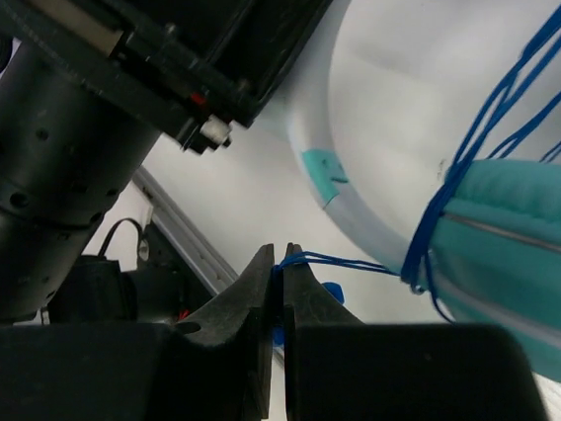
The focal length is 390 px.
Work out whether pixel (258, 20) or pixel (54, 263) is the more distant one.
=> Pixel (54, 263).
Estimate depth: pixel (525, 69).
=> Approx. 0.196 m.
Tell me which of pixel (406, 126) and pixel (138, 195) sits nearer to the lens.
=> Pixel (406, 126).
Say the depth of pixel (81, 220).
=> Approx. 0.160 m.
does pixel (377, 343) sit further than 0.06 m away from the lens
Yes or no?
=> No.
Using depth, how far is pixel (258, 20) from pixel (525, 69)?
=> Approx. 0.151 m.
